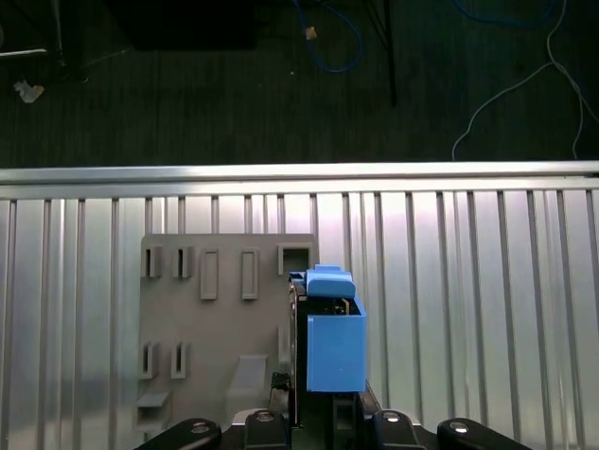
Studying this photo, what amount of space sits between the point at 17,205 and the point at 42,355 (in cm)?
17.8

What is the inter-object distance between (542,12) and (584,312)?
1377 mm

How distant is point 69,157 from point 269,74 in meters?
0.720

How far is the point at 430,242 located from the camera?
18.14 inches

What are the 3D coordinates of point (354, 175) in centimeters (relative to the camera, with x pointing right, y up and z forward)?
(6.8, 6.1, 46.3)

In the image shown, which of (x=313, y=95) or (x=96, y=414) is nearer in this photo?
(x=96, y=414)

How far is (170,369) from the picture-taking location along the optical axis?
1.379ft

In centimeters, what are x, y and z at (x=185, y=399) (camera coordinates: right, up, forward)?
(-12.9, -19.8, 42.0)

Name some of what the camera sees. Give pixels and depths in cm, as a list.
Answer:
- grey fixture plate (214, 318): 42.9 cm

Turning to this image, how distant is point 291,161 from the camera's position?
1261 millimetres

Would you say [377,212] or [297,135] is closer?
[377,212]

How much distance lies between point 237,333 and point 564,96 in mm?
1504

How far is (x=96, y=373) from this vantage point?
0.426 metres

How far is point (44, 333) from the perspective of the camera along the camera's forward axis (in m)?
0.427

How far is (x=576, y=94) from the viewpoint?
135.1 cm

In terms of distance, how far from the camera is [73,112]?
4.065 feet

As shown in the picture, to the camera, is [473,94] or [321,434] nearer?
[321,434]

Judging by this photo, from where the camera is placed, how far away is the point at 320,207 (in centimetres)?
45.7
